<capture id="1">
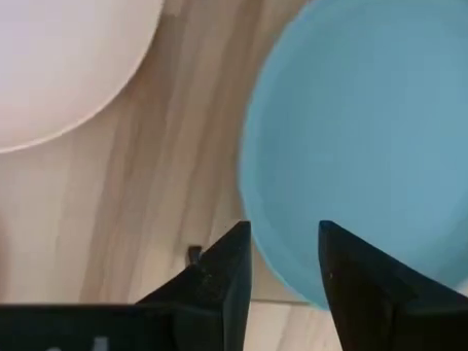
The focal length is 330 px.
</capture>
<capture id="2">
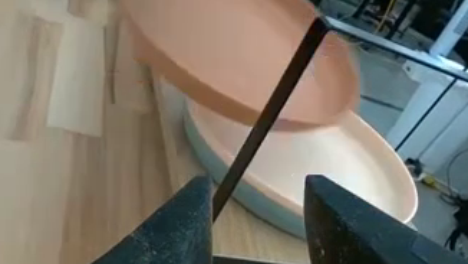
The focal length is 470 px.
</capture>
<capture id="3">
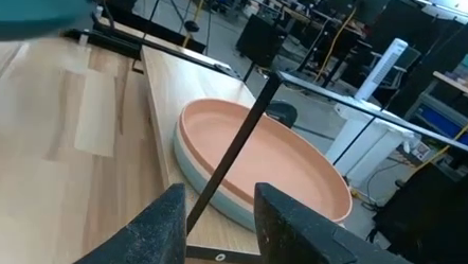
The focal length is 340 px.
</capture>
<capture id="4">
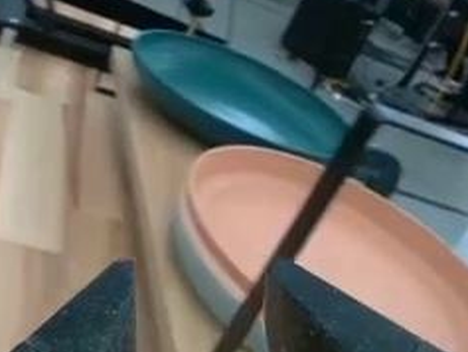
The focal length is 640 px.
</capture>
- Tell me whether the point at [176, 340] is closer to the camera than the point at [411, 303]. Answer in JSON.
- {"estimate": true}
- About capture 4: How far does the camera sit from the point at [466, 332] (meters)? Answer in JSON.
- {"estimate_m": 0.365}
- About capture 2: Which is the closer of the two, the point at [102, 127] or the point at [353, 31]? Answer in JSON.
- {"estimate": "point at [353, 31]"}
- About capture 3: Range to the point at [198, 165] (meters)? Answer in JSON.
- {"estimate_m": 0.277}
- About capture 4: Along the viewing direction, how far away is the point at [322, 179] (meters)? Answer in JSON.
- {"estimate_m": 0.199}
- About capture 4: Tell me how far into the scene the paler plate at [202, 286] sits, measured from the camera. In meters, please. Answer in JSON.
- {"estimate_m": 0.293}
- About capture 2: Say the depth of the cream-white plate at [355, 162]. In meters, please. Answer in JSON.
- {"estimate_m": 0.382}
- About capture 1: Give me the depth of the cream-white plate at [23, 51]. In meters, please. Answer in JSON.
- {"estimate_m": 0.174}
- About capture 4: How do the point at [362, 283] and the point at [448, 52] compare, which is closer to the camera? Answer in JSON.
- {"estimate": "point at [362, 283]"}
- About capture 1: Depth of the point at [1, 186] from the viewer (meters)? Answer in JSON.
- {"estimate_m": 0.188}
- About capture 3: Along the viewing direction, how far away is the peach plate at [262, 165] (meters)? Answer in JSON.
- {"estimate_m": 0.379}
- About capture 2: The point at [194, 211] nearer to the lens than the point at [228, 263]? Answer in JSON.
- {"estimate": true}
